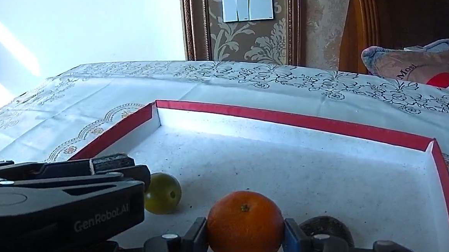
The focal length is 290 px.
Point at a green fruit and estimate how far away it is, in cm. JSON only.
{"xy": [162, 193], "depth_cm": 20.8}
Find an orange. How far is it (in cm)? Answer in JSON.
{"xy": [245, 233], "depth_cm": 12.3}
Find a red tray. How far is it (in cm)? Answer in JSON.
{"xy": [447, 180], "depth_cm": 19.1}
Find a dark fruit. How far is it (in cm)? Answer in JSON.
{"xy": [327, 224], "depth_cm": 17.2}
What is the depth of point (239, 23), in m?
0.876
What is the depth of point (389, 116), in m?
0.354
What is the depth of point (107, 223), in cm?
9.8
